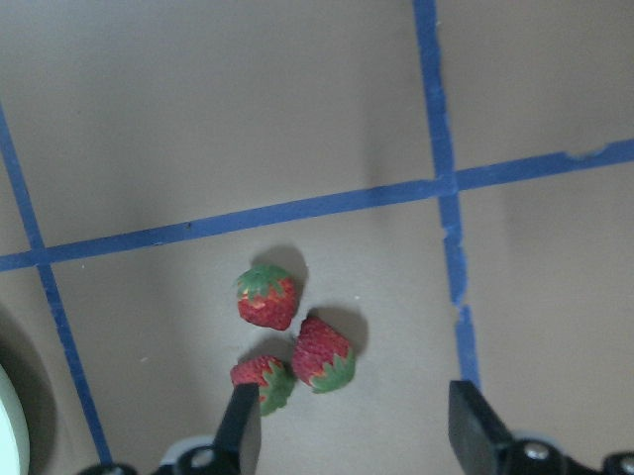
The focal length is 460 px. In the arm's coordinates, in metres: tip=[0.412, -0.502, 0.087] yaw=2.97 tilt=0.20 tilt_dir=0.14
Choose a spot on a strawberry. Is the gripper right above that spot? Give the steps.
Strawberry: at (322, 363)
Where the gripper would land: (373, 319)
Offset right in the picture ≈ -0.024 m
Offset up in the picture ≈ -0.014 m
Picture right, in the arm's axes = (cos(yaw), sin(yaw)) = (cos(2.97), sin(2.97)) = (-0.985, 0.171)
Picture up, in the arm's axes = (-sin(yaw), cos(yaw)) = (-0.171, -0.985)
Move = offset right · picture right + offset up · picture up = -0.024 · (-0.985, 0.171) + (-0.014) · (-0.171, -0.985) = (0.026, 0.010) m
New position = tip + move = (0.412, -0.502) + (0.026, 0.010) = (0.438, -0.492) m
Distance to move = √(0.026² + 0.010²) = 0.028 m
Lined up (within 0.02 m)? 0.028 ≥ 0.02, so no
